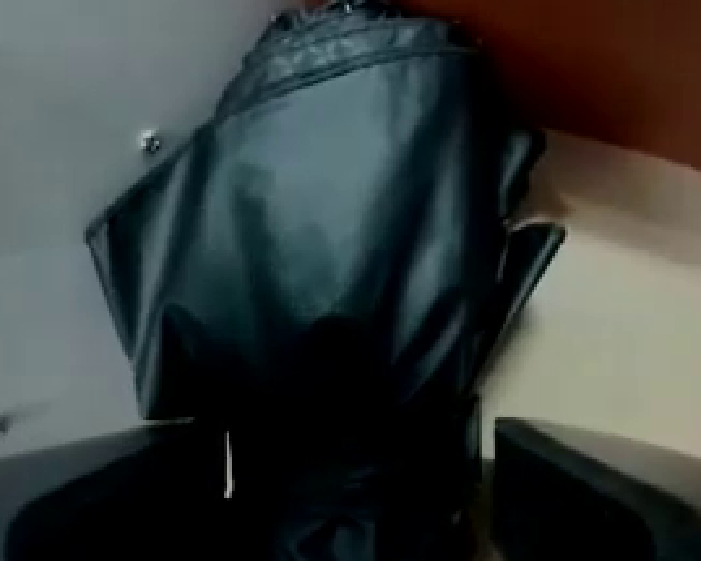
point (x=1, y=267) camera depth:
3 inches
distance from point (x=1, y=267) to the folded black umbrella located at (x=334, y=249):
3 inches
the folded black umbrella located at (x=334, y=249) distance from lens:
3 inches
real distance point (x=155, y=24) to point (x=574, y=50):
5 inches
